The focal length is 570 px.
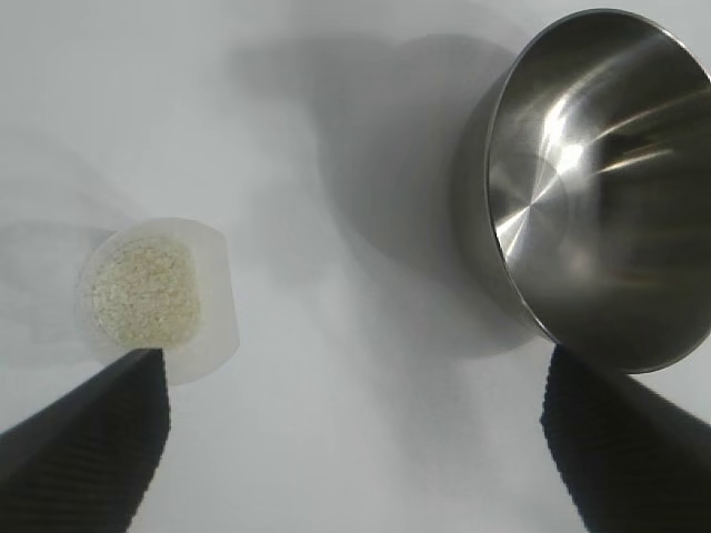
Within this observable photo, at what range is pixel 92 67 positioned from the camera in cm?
30.8

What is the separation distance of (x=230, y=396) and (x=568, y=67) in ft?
0.916

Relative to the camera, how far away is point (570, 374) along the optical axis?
11.0 cm

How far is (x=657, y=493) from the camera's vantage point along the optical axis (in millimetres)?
83

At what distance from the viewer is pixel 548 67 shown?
1.132 feet

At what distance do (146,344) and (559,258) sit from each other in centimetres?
27.2

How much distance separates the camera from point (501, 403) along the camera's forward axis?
401mm

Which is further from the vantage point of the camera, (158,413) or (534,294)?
(534,294)

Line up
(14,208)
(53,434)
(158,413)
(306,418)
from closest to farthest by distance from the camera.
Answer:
(53,434) < (158,413) < (14,208) < (306,418)

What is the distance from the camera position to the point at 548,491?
0.413m

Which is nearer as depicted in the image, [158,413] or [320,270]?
[158,413]

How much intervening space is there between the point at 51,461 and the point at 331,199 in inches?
11.35

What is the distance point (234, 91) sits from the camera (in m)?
0.340

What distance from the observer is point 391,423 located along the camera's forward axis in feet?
1.198

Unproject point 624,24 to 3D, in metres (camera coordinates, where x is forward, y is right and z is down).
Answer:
(0.317, 0.143, -0.124)

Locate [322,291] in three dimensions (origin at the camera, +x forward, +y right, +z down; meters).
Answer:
(0.353, -0.025, 0.025)

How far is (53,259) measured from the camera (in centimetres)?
29.5

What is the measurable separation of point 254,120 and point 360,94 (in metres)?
0.074

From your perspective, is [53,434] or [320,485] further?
[320,485]

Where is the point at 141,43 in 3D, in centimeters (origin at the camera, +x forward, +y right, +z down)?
(32.1, -12.3, -11.5)

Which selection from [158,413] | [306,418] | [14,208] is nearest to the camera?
[158,413]

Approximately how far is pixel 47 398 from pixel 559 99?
1.137 ft

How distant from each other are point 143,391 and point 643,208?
1.192ft
